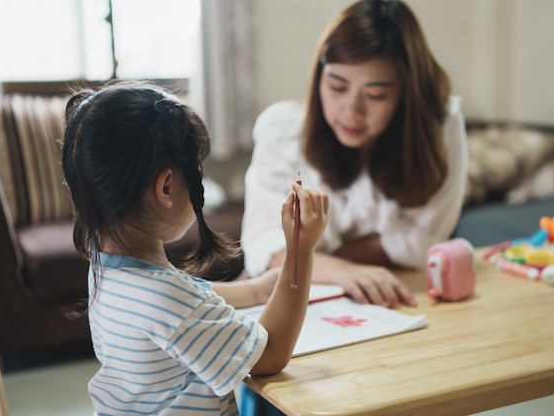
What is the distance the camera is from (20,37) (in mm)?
3408

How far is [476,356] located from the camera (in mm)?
1015

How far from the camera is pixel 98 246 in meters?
0.95

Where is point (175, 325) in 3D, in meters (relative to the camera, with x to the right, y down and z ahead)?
(-0.12, 0.14, 0.87)

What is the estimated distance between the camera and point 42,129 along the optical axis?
3.01 m

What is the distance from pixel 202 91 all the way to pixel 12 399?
185cm

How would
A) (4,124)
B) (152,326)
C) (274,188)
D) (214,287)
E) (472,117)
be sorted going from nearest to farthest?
(152,326) → (214,287) → (274,188) → (4,124) → (472,117)

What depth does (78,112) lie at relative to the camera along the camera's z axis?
91 centimetres

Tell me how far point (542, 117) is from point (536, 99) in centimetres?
10

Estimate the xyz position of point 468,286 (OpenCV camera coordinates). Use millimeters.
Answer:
(351, 144, 1313)

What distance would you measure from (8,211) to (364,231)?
1544mm

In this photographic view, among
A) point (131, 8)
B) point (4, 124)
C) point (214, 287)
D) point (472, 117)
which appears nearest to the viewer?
point (214, 287)

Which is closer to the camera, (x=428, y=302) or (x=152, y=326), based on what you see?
(x=152, y=326)

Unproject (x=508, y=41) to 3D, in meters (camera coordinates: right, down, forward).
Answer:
(1.26, -0.91, 3.91)

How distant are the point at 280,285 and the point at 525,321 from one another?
0.46 m

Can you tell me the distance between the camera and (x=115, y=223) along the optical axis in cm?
92

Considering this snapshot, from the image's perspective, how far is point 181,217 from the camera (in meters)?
0.95

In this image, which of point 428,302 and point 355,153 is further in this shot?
point 355,153

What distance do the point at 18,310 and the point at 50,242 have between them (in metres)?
0.26

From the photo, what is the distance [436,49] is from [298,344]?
10.7ft

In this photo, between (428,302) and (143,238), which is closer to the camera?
(143,238)

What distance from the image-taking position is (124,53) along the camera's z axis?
3516mm

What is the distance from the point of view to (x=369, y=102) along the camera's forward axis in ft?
5.06
